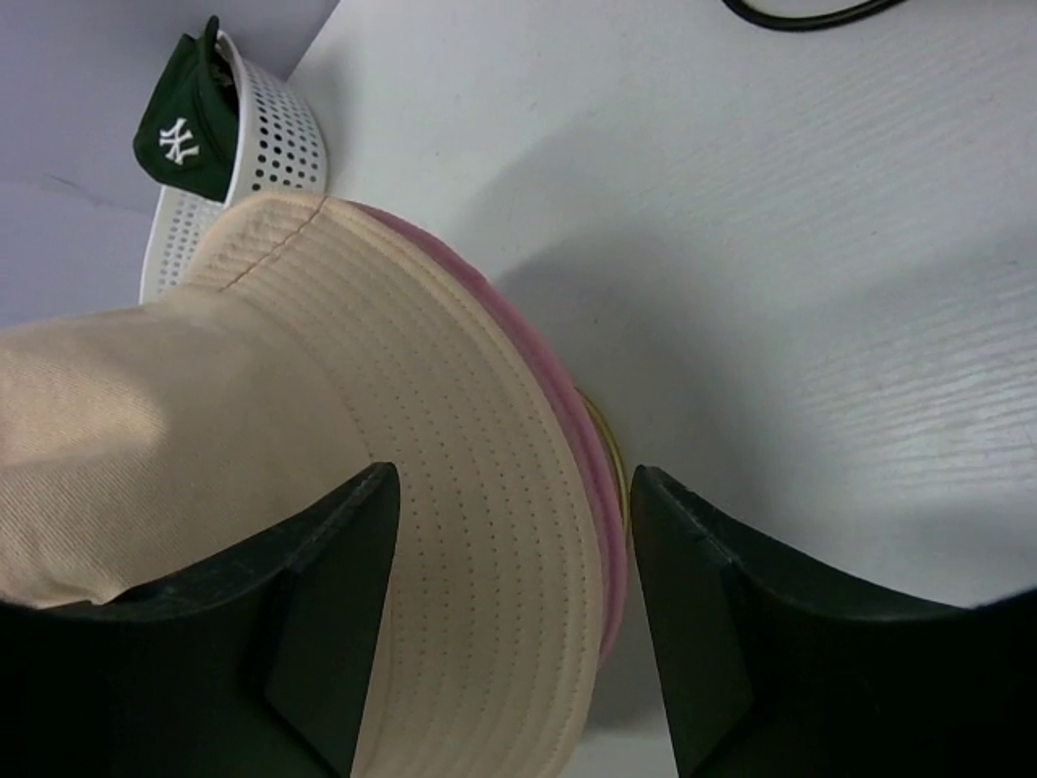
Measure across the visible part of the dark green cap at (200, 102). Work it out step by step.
Real span ≈ 12.6 cm
Opposite edges: (174, 186), (217, 53)
Span in pixels = √((217 − 174)² + (186 − 53)²) = 140 px
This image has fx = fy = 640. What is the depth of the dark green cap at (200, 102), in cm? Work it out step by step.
Depth = focal length × real span / span in pixels = 640 × 12.6 / 140 = 57.6 cm
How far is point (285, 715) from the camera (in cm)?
8.1
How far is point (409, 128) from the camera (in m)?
0.475
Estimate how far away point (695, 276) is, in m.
0.274
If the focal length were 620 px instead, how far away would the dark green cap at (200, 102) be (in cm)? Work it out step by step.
Depth = focal length × real span / span in pixels = 620 × 12.6 / 140 = 55.8 cm
